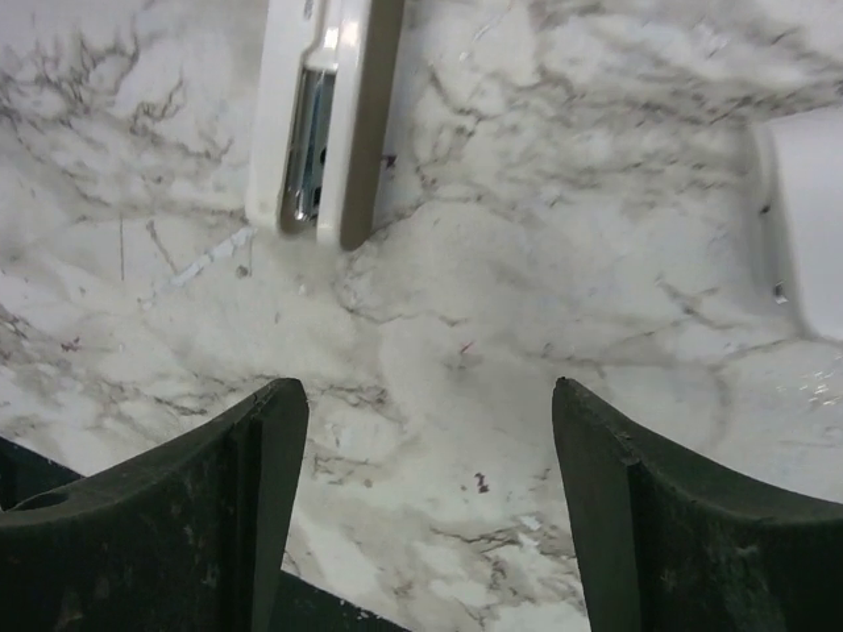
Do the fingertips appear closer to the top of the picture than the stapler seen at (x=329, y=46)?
No.
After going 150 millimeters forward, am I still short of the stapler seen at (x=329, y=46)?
no
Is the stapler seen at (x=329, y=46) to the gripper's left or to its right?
Left, judging by the image.
